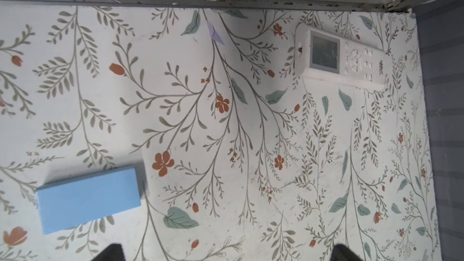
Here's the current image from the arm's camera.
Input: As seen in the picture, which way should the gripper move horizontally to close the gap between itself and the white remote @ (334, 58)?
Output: Right
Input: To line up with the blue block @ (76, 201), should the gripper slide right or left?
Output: Left
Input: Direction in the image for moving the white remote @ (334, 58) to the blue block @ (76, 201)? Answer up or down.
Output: Down
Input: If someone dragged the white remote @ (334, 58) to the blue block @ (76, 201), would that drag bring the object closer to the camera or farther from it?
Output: Closer
